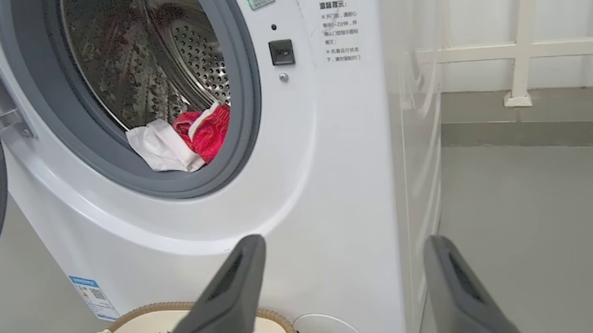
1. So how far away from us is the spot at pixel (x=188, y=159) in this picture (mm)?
595 millimetres from the camera.
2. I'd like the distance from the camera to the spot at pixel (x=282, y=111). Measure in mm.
I'd say 429 millimetres.
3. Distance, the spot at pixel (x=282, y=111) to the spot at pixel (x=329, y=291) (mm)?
roughly 242 millimetres
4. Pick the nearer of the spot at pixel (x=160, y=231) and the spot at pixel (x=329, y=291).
The nearer one is the spot at pixel (x=329, y=291).
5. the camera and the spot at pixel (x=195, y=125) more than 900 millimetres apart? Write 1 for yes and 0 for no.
0
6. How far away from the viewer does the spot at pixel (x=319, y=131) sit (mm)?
400 millimetres or so.
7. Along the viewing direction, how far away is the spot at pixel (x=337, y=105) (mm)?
About 380 millimetres from the camera.
